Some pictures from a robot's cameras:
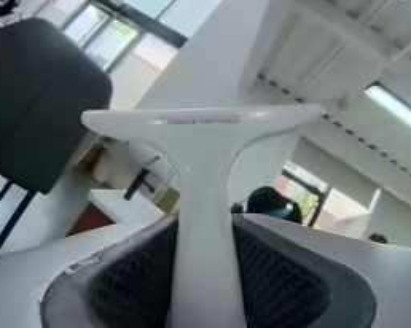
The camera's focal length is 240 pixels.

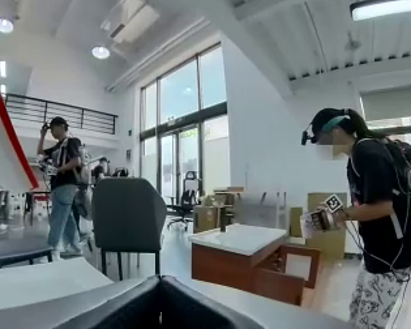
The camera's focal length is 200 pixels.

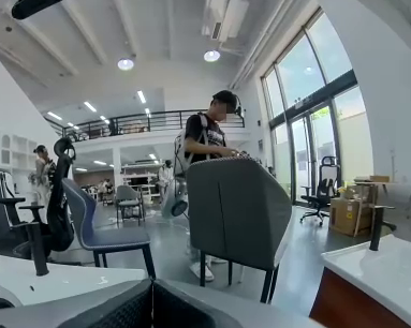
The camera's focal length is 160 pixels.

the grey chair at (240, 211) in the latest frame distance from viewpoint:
0.57 m
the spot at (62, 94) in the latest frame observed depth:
5.01 m
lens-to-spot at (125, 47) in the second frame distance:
5.62 m
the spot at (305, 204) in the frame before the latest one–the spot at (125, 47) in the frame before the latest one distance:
6.59 m
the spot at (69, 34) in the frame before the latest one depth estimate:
4.86 m
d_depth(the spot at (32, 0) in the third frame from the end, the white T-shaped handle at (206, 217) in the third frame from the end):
3.56 m
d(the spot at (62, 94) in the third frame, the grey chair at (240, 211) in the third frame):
8.02 m
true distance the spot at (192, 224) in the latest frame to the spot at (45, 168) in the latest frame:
1.52 m
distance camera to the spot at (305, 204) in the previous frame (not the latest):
3.11 m
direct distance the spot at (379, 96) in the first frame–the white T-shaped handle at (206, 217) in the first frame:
2.50 m
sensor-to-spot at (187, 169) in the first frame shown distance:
0.12 m
